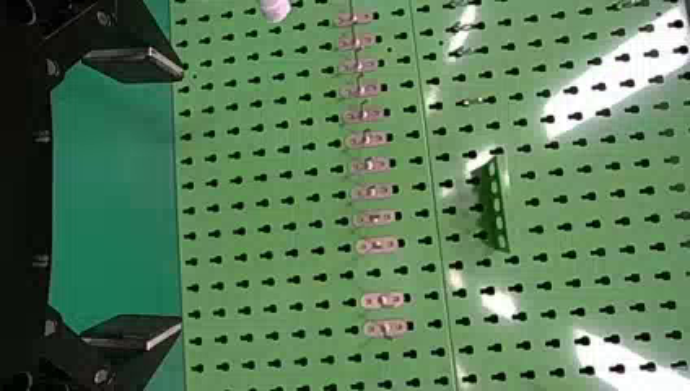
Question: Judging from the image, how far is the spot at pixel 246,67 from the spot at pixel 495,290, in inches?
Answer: Approx. 25.3 inches

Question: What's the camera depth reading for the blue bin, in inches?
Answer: Not in the image

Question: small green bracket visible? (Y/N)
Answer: Y

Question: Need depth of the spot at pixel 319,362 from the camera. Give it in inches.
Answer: Approx. 25.2 inches

